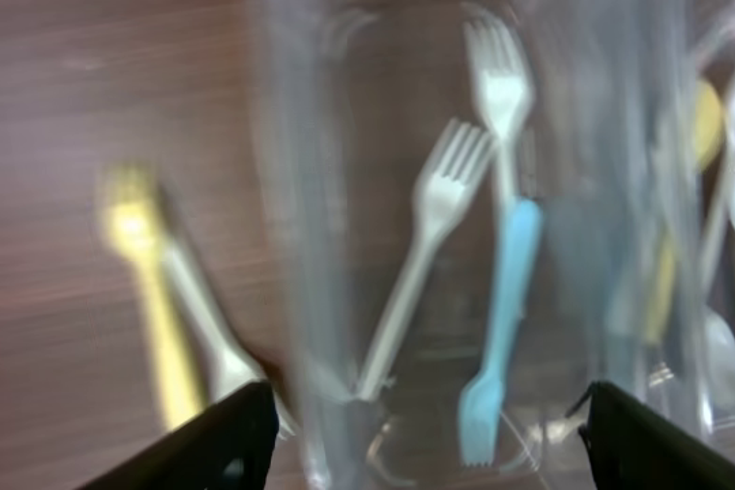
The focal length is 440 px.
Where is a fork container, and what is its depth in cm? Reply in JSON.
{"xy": [366, 76], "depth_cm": 23.9}
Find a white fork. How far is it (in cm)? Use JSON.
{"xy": [502, 83], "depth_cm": 24.7}
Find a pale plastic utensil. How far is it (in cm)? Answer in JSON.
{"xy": [453, 170], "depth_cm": 25.0}
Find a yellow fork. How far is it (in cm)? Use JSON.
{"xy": [136, 233], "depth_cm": 23.5}
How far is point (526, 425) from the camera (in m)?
0.276
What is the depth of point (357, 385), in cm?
26.0
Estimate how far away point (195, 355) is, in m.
0.247
